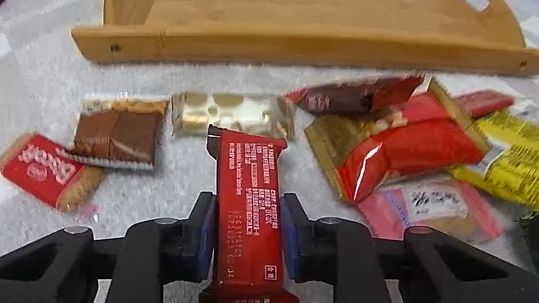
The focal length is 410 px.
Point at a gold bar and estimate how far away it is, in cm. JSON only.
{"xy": [230, 114], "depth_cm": 22.5}
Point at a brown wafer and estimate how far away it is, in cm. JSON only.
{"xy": [117, 136], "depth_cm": 20.6}
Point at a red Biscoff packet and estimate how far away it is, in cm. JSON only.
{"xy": [47, 172], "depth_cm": 19.9}
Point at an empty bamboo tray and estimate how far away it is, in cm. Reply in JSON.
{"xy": [297, 42], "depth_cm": 27.4}
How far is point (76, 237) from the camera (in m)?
0.09
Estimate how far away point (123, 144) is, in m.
0.20
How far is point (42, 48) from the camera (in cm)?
31.2
